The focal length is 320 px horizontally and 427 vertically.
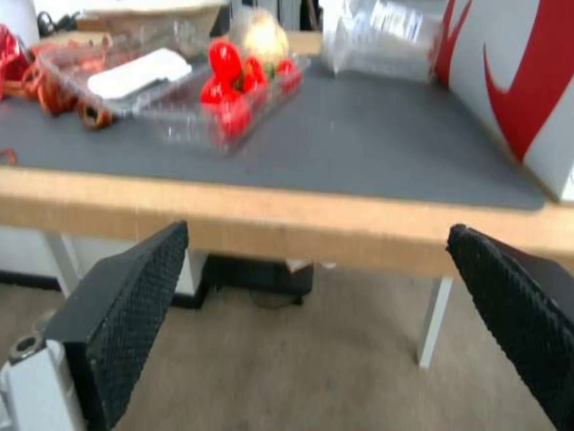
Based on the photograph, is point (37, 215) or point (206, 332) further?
point (206, 332)

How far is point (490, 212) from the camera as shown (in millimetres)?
202

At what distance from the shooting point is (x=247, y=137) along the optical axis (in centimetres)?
29.2

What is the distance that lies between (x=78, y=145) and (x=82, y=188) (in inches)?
2.75

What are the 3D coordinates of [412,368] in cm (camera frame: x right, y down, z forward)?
(41.2, 37.7, 103.8)

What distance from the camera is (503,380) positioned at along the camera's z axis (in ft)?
3.29

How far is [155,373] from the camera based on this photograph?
1.03 metres

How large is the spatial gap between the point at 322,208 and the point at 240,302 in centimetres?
108.6

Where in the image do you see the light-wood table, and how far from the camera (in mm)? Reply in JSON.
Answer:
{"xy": [341, 225], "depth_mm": 196}

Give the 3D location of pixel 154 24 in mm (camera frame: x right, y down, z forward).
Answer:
(-174, -187, 416)

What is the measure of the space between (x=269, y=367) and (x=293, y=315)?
196 mm

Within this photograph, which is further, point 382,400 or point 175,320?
point 175,320

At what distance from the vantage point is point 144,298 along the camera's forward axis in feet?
0.30

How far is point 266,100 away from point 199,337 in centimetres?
94.7

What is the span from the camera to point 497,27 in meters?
0.27

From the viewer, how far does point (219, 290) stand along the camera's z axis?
1.29 metres

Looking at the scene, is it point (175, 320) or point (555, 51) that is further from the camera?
point (175, 320)

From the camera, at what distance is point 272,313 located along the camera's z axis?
1.20 m
